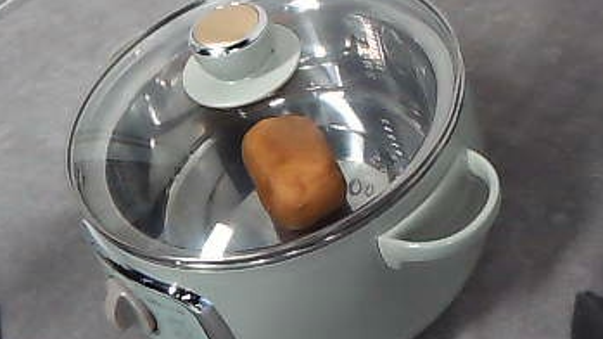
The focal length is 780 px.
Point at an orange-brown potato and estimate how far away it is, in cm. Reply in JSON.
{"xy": [289, 156], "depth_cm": 47.1}
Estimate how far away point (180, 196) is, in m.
0.52
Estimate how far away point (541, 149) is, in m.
0.55
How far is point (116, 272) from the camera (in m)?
0.42
